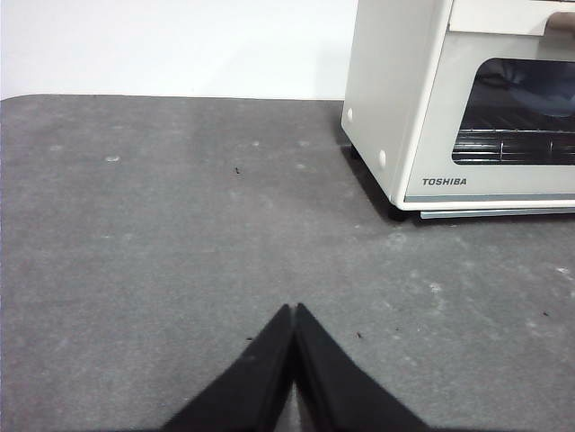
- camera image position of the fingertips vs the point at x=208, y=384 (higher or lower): higher
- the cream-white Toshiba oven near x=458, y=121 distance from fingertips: 0.269 m
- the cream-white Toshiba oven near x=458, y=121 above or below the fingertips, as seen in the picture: above
